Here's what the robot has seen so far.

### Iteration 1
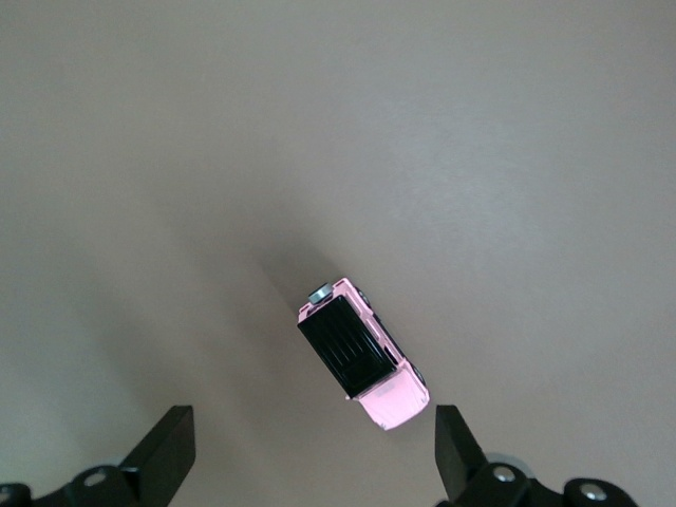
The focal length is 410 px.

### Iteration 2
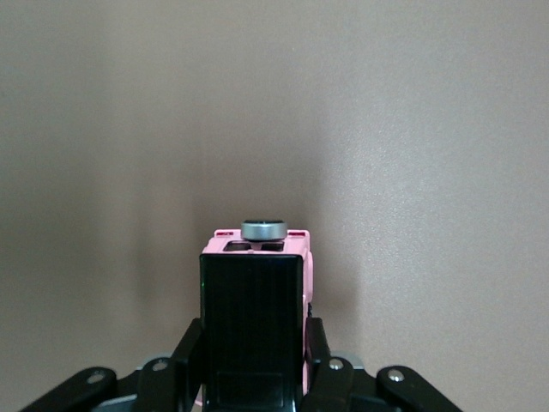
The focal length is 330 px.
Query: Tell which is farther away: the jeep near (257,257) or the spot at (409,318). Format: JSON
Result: {"result": "spot at (409,318)"}
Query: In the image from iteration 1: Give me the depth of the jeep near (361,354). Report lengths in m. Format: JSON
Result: {"result_m": 0.303}
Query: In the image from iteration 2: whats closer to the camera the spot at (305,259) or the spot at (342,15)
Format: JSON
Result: {"result": "spot at (305,259)"}
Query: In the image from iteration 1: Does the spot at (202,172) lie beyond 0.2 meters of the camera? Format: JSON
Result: {"result": true}
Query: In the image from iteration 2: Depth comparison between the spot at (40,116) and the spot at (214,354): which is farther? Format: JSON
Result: {"result": "spot at (40,116)"}
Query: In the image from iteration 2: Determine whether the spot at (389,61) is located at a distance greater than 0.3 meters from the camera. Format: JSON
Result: {"result": false}
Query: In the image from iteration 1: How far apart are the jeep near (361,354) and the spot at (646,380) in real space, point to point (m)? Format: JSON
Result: {"result_m": 0.234}
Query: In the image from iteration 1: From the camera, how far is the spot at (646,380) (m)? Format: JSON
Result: {"result_m": 0.327}
